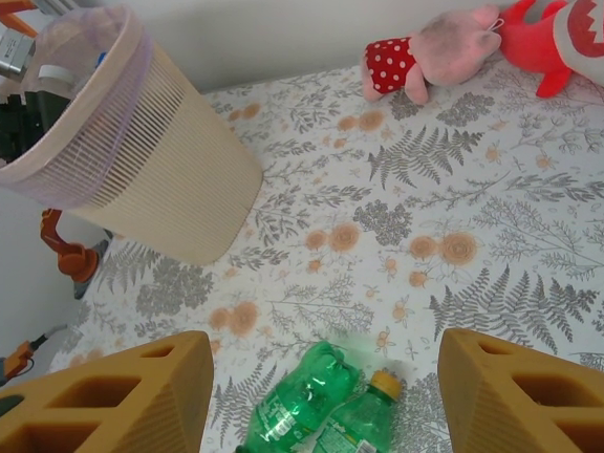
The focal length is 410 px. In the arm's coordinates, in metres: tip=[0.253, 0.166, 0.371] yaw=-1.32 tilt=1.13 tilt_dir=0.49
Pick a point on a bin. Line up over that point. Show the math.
Bin: at (155, 170)
Where the gripper would land: (510, 450)
Gap right in the image ≈ -0.305 m
Gap up in the image ≈ 0.286 m
Image right, in the arm's axes = (cos(yaw), sin(yaw)) = (cos(-1.32), sin(-1.32)) = (0.248, -0.969)
Image up, in the arm's axes = (-sin(yaw), cos(yaw)) = (0.969, 0.248)
Move = gap right × image right + gap up × image up = -0.305 × (0.248, -0.969) + 0.286 × (0.969, 0.248) = (0.201, 0.366) m
Goal = tip + move = (0.253, 0.166) + (0.201, 0.366) = (0.454, 0.532) m
Distance to move = √(0.201² + 0.366²) = 0.418 m
Lined up before the move (within 0.02 m)? 0.418 ≥ 0.02, so no
